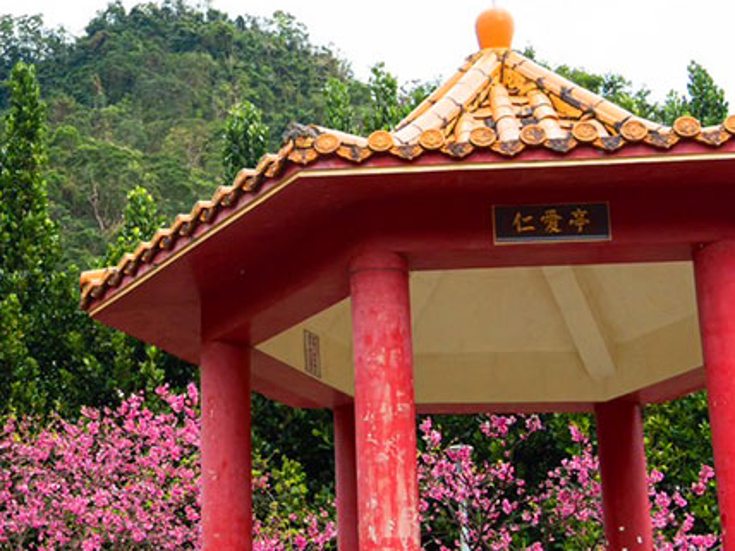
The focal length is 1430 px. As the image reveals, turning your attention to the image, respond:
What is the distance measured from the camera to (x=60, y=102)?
47632 mm

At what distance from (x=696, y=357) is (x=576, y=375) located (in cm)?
90

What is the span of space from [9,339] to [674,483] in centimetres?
849

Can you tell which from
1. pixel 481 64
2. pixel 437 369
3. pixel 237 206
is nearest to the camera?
pixel 237 206

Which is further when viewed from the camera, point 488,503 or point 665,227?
point 488,503

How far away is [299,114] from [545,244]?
36843 mm

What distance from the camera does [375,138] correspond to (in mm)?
7178

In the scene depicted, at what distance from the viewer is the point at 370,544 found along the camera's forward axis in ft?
23.9

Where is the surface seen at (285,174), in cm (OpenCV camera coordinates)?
(-42, -52, 732)

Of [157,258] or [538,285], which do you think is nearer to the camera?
[157,258]

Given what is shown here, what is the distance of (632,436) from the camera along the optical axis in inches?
431

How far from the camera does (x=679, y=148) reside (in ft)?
23.7

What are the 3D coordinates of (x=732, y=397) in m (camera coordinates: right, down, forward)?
(1.85, 0.63, 7.59)

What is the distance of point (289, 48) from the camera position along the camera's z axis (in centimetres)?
5348

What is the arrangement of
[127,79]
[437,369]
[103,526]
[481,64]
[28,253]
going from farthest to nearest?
[127,79] > [28,253] > [103,526] > [437,369] > [481,64]

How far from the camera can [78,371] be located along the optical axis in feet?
62.2

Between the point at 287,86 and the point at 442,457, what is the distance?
109 ft

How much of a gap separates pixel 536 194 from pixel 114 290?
277 cm

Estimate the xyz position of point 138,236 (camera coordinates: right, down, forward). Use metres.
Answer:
(-3.03, -0.53, 18.77)

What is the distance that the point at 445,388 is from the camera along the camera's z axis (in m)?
11.3

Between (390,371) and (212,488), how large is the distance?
194 cm

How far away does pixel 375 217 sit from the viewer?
772cm

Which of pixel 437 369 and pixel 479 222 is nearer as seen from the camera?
pixel 479 222
